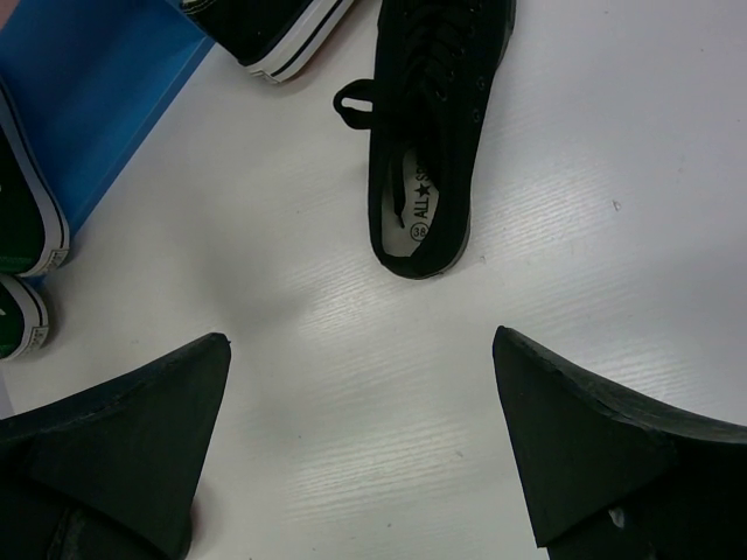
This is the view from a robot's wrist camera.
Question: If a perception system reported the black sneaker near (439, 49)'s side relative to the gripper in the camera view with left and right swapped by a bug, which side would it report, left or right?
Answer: Left.

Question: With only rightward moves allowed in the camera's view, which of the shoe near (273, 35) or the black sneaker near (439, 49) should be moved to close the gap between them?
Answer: The shoe.

